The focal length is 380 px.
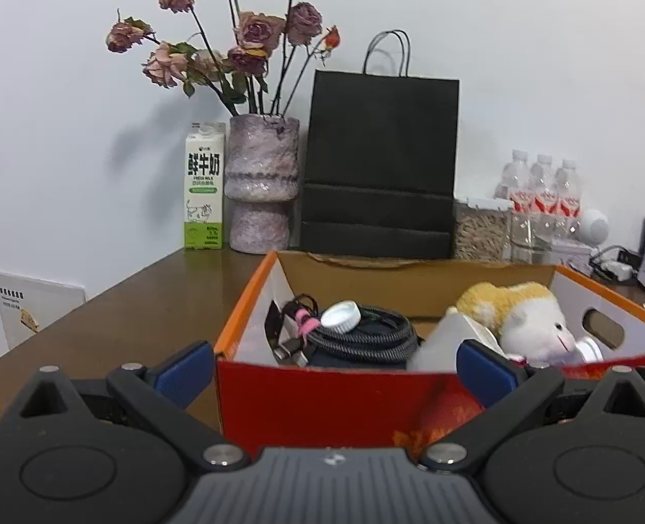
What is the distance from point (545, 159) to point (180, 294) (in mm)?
725

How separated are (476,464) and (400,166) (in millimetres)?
609

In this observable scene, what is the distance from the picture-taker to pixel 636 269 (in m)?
0.649

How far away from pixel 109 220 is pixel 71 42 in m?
0.500

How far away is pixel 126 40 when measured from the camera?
518mm

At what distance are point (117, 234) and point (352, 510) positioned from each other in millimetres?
922

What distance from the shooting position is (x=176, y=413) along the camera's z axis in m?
0.075

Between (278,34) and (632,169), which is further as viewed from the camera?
(632,169)

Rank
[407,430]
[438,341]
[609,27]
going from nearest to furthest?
[407,430]
[438,341]
[609,27]

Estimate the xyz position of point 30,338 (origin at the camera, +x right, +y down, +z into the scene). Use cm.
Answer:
(-29.4, 8.0, 29.4)

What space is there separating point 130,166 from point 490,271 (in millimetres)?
768

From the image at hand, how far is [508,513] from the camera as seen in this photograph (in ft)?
0.137

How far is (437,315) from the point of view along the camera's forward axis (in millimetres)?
413

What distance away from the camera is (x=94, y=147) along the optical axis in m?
0.773

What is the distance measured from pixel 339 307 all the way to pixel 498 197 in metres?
0.571

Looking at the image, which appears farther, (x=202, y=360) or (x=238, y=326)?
(x=238, y=326)

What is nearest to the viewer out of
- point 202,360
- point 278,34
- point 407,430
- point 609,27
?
point 202,360

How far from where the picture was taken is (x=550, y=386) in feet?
0.268

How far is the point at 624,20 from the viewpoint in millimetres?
572

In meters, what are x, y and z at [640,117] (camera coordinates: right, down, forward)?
(0.774, -0.345, 0.636)

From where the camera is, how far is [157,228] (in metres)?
0.807

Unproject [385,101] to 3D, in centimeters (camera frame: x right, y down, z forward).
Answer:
(10.6, -27.3, 60.6)

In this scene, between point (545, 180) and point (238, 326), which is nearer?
point (238, 326)
